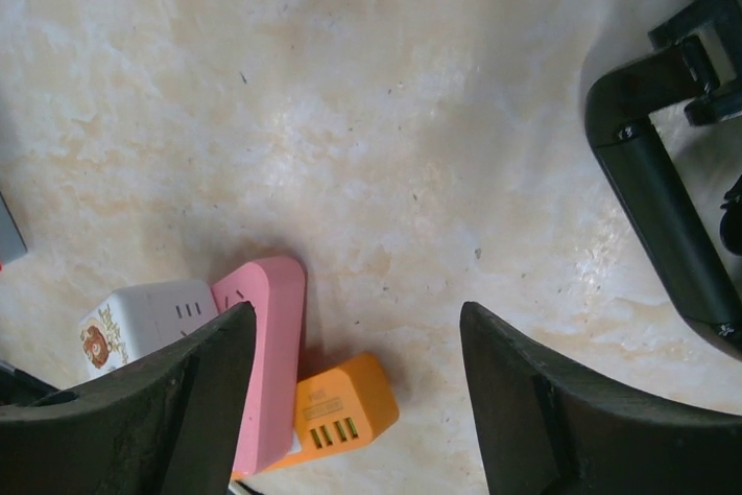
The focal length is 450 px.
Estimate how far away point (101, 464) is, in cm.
6.2
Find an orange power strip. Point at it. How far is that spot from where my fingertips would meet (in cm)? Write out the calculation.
Where the fingertips would meet: at (358, 310), depth: about 14.9 cm
Orange power strip: at (346, 406), depth: about 26.8 cm
Forward = object depth - fingertip depth = 26.8 - 14.9 = 11.9 cm
Right of the fingertips: about -1.0 cm
Down from the fingertips: about 7.4 cm
Total distance = sqrt(forward^2 + right^2 + down^2) = sqrt(11.9^2 + (-1.0)^2 + 7.4^2) = 14.0 cm
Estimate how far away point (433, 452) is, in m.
0.312
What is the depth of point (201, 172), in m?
0.281
